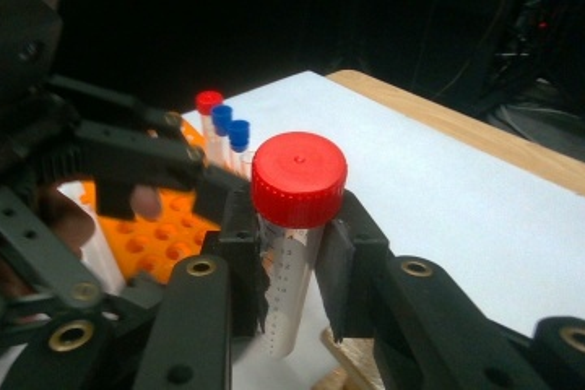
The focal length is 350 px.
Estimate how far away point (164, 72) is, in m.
1.027
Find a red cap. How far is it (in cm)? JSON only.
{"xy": [299, 163], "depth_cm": 6.6}
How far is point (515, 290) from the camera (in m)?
0.270
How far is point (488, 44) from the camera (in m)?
1.309
